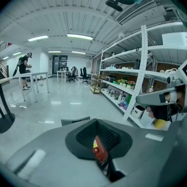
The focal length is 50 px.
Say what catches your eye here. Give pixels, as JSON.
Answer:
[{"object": "red vacuum", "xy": [97, 148]}]

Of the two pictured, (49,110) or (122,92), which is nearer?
(49,110)

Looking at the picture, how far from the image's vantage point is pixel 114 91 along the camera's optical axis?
1871 mm

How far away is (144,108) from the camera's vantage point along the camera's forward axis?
2.554ft

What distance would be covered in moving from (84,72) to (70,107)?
126.87 inches

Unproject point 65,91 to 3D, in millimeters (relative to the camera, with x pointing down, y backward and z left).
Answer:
(-94, -2105, 1121)

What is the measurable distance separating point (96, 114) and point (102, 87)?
1397 mm

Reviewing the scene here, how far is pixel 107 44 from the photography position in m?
2.70

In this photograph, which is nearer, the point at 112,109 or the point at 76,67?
the point at 112,109

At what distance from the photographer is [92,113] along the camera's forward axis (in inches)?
44.35

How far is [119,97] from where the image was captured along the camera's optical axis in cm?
134.9

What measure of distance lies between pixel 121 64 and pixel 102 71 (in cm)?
137.7

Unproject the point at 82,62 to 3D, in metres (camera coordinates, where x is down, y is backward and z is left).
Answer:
(-3.275, -5.233, 1.229)

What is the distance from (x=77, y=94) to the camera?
1.96 m

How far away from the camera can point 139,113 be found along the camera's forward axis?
722 millimetres

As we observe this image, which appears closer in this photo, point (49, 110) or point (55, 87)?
point (49, 110)

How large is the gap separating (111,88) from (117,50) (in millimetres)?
1508

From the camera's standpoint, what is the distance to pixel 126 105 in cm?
109.8
